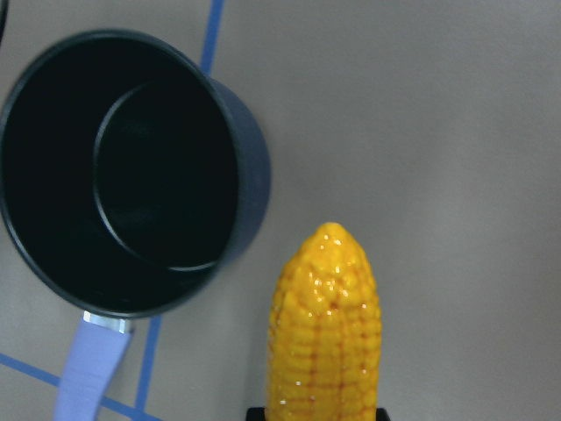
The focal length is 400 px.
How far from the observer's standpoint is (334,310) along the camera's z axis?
0.433 ft

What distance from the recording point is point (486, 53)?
0.880ft

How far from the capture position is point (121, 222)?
33.6cm

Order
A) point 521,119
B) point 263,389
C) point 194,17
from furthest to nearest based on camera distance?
1. point 263,389
2. point 194,17
3. point 521,119

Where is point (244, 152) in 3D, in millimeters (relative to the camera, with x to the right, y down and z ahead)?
(-20, -33, 232)

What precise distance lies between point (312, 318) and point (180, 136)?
0.231m

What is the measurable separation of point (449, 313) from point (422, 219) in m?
0.071

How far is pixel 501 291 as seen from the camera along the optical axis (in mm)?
282

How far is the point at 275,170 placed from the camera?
1.016 ft

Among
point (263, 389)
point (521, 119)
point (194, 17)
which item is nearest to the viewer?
point (521, 119)

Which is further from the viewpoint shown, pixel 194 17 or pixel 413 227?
pixel 194 17

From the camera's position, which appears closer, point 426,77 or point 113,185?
point 426,77

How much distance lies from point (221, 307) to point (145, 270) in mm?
68

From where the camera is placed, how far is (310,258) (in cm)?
14.0

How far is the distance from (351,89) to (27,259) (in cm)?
25.1

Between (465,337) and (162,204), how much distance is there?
0.252m

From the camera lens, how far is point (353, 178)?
0.297 m

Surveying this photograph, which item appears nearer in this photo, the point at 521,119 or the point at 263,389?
the point at 521,119

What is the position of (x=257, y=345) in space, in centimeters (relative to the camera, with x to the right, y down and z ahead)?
(-1.9, 11.1, 32.8)

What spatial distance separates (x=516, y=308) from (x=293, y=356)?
0.219 meters

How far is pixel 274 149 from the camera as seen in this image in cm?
30.8

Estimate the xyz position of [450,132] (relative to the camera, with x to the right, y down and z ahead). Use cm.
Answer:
(11.7, -5.2, 27.9)

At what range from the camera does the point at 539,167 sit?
268mm
